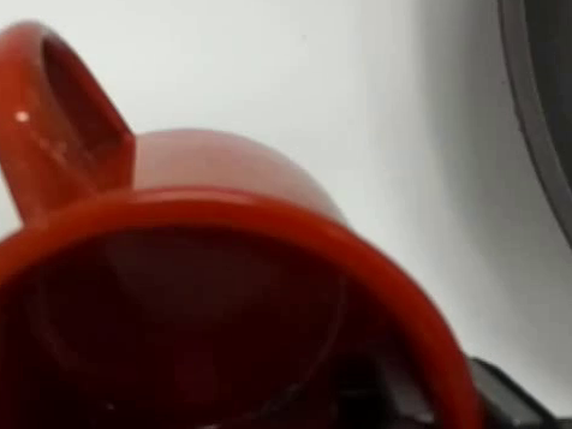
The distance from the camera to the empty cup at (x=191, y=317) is 8.2 inches.
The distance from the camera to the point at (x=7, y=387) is 7.0 inches.
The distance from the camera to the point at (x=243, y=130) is 11.4 inches.
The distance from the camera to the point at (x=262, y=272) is 8.1 inches.
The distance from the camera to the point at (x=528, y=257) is 11.7 inches.
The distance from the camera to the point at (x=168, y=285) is 8.1 inches.
